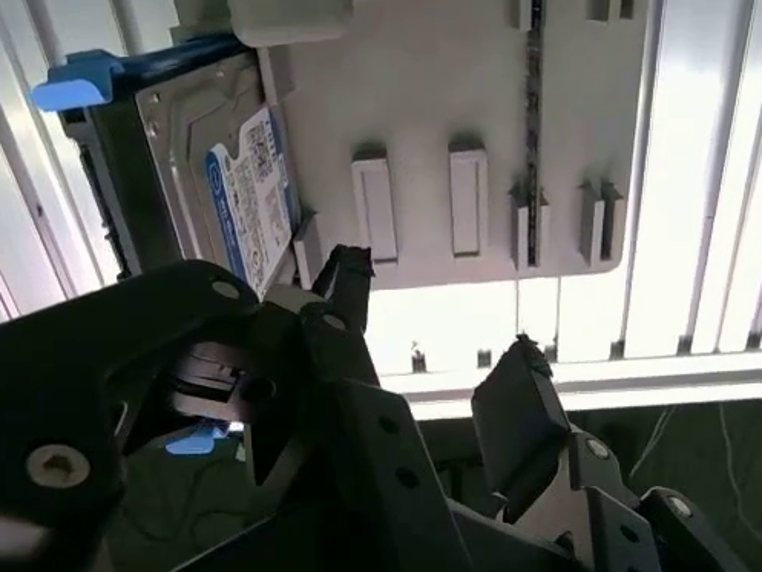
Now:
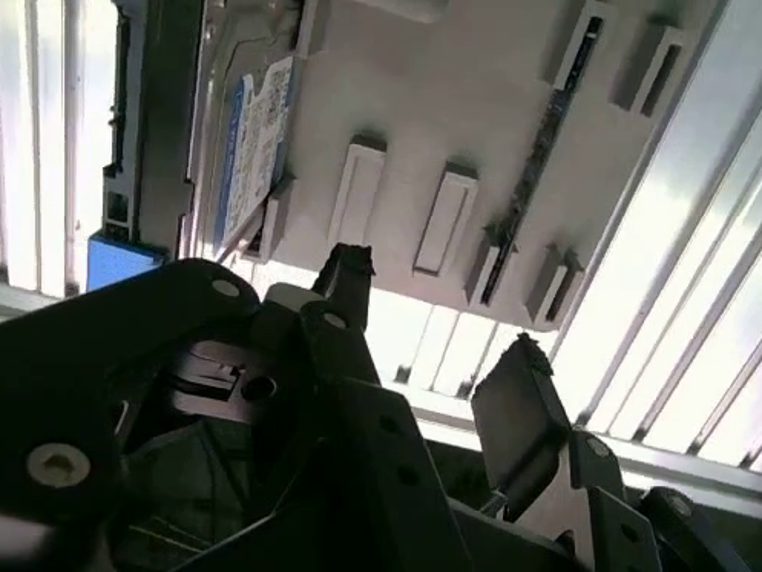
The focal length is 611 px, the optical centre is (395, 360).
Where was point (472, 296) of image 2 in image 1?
[519, 262]
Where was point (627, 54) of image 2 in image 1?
out of view
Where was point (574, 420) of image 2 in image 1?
[676, 348]
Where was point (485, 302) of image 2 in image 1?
[533, 264]
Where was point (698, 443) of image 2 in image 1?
out of view
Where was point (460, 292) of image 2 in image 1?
[508, 262]
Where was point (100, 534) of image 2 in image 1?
on the gripper
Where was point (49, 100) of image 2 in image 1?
[93, 226]
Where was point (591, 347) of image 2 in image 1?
[666, 268]
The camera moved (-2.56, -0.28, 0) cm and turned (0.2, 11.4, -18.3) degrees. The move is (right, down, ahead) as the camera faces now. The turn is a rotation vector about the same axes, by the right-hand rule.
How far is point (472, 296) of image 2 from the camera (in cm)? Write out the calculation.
In image 1: (519, 262)
Lens distortion: small
Corrected for the turn = (519, 262) rotated by (-0.2, -11.4, 18.3) degrees = (421, 290)
Parallax in x = 421 - 472 = -51 px
Pixels from centre = 421 - 395 = 26 px
Depth = (focal length * move right - pixels from centre * move ahead) / parallax = (611 * (-2.56) - 26 * 0) / (-51) = (-1564.16 - 0) / (-51) = -1564.16 / (-51) = 30.7 cm
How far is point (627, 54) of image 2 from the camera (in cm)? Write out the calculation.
In image 1: out of view, so can't triangulate
Depth by eye: about 26.8 cm
